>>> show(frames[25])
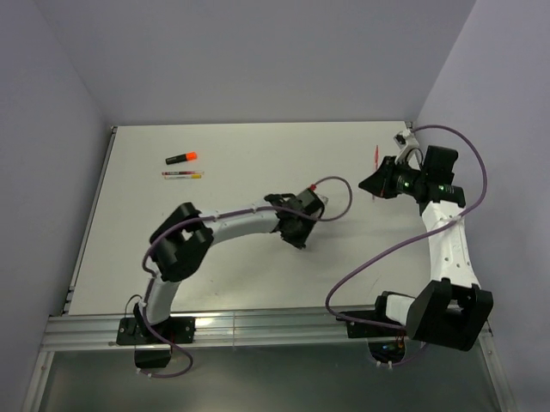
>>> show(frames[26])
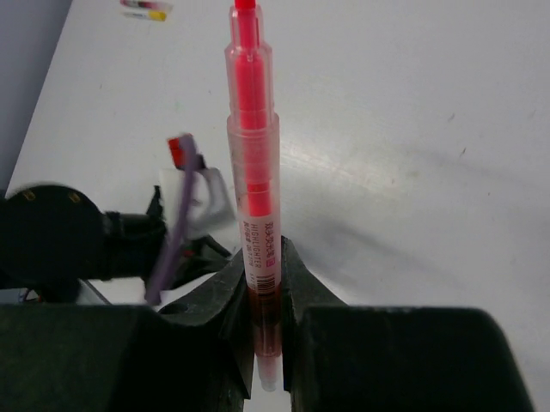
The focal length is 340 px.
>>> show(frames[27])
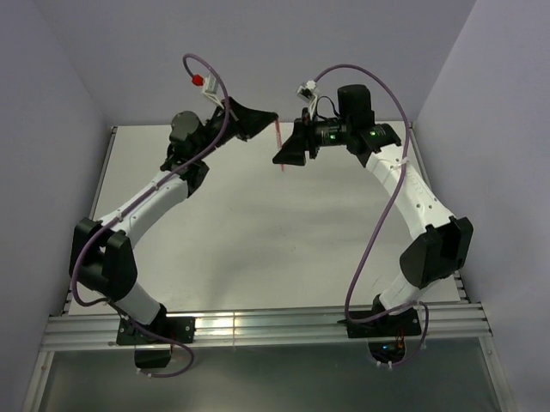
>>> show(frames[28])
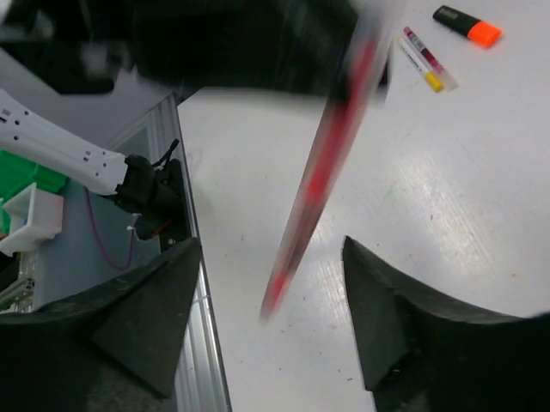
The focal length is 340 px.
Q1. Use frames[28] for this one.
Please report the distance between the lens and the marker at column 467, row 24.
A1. Approximately 470 mm.

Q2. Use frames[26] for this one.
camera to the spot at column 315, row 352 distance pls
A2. Looks like 33 mm.

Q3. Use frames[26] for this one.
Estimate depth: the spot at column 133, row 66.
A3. 576 mm from the camera.

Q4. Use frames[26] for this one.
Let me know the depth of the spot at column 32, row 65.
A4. That's 738 mm.

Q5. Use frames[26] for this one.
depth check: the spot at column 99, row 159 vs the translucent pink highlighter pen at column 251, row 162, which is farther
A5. I'd go with the spot at column 99, row 159.

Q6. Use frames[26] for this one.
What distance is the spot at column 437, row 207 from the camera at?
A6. 313 mm from the camera.

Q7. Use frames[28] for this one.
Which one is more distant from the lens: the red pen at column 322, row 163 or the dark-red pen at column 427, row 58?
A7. The more distant is the dark-red pen.

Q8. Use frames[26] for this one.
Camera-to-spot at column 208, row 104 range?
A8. Somewhere near 476 mm.

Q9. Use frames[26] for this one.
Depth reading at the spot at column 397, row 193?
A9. Estimated at 333 mm.

